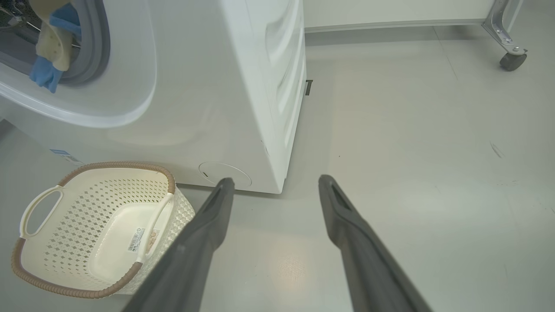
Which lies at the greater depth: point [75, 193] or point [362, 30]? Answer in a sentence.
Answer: Point [362, 30] is the farther one.
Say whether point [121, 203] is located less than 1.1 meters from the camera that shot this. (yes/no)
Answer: yes
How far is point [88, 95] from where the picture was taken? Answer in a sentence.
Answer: The depth is 0.324 meters.
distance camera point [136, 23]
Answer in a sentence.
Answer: Point [136, 23] sits about 0.211 meters away.
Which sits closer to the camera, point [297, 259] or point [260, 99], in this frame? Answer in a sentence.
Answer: Pretty sure it's point [260, 99].
